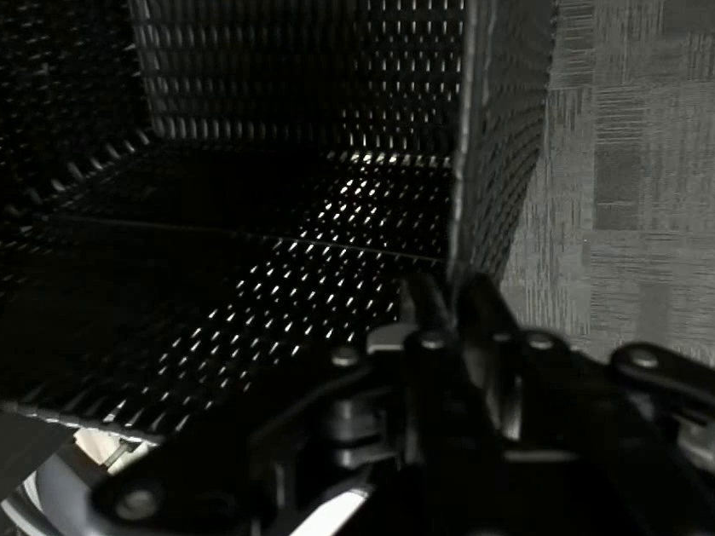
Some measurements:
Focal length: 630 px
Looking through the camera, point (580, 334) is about 1543mm away.
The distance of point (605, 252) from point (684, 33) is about 475mm.
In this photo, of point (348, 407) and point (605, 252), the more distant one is point (605, 252).
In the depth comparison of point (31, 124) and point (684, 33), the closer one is point (31, 124).
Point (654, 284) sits 1412mm from the camera.
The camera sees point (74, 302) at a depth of 278mm.
